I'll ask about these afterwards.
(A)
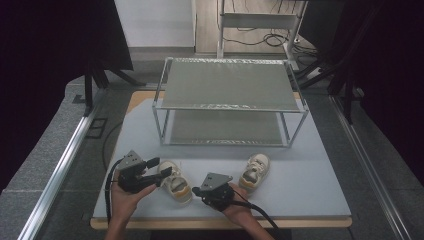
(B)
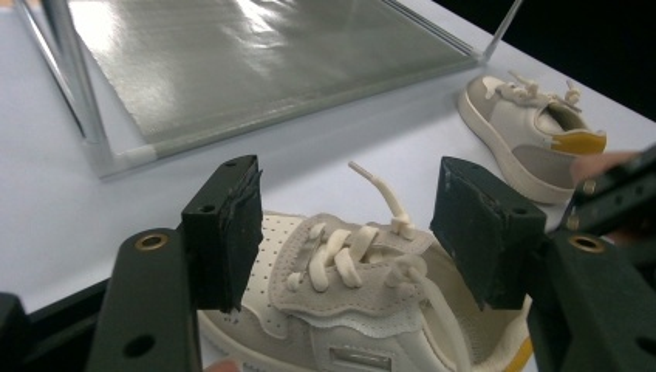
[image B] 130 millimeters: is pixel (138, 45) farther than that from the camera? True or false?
True.
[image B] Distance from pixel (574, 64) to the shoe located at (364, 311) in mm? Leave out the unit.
726
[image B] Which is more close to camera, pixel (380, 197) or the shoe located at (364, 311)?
shoe located at (364, 311)
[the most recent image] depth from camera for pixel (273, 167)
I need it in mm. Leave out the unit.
248
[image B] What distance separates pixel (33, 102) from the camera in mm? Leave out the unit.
236
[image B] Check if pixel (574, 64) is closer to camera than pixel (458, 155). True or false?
False.
